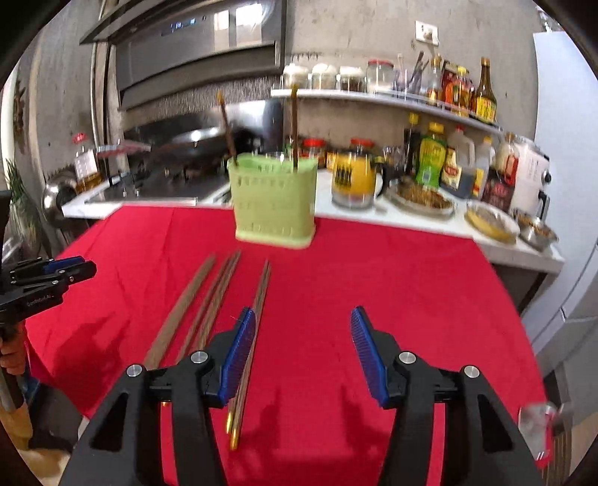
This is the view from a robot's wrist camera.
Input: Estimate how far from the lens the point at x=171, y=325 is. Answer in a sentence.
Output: It's roughly 0.243 metres from the lens.
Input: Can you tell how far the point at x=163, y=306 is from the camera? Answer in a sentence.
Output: It's roughly 0.270 metres from the lens.
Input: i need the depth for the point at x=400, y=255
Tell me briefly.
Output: Looks like 0.373 metres.
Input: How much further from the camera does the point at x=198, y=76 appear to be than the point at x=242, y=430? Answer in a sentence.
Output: The point at x=198, y=76 is 0.492 metres farther back.
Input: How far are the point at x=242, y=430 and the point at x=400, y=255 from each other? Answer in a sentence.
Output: They're about 0.349 metres apart.
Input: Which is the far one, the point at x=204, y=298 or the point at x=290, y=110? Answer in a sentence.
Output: The point at x=290, y=110 sits farther back.
